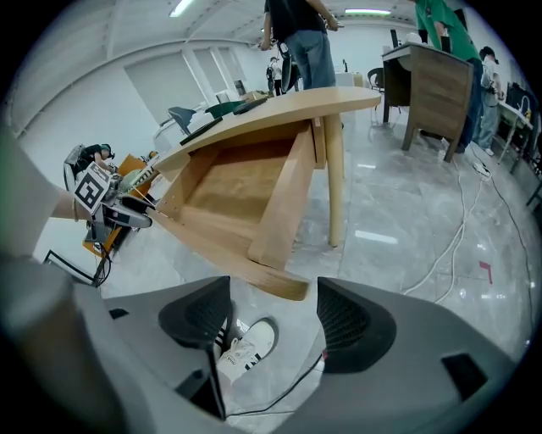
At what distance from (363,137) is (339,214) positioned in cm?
102.0

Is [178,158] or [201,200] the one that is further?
[178,158]

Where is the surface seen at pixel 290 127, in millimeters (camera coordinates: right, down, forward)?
(49, -201, 253)

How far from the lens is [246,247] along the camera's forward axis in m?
0.19

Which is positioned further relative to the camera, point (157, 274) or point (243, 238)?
point (157, 274)

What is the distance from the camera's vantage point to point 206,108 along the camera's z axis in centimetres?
257.1

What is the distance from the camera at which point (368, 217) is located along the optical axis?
1.500 ft

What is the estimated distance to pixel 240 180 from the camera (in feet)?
0.92

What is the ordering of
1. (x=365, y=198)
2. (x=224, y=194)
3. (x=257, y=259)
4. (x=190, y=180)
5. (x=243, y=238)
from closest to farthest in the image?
(x=257, y=259) < (x=243, y=238) < (x=224, y=194) < (x=190, y=180) < (x=365, y=198)

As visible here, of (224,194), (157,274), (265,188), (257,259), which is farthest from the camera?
(157,274)

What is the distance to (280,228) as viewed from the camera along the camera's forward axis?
0.456 feet

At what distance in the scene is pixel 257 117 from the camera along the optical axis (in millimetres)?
173

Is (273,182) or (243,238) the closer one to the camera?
(243,238)

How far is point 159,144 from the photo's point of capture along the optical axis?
5.647 feet

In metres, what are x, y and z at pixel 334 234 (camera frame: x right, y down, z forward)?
(0.219, 0.063, 0.400)

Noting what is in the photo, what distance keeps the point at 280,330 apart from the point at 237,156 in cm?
55.8

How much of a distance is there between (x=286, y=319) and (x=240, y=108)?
0.66m

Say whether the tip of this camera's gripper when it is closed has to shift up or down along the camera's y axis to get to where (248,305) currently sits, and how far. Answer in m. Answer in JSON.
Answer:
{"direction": "down", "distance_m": 0.280}

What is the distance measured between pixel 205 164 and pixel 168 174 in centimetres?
32.8

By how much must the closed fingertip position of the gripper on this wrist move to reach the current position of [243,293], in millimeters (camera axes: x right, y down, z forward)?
(-94, 250, 337)

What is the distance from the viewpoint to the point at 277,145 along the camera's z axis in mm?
293

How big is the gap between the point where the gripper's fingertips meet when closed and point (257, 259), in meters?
0.01

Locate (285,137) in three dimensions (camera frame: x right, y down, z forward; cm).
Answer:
(4.1, -19.4, 28.6)

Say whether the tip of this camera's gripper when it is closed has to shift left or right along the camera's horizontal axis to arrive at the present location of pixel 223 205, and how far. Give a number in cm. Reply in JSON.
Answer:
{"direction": "left", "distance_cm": 9.0}

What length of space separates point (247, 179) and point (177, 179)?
0.696 ft

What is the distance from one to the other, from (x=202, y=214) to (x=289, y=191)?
8.75 inches

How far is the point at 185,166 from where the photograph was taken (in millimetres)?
315
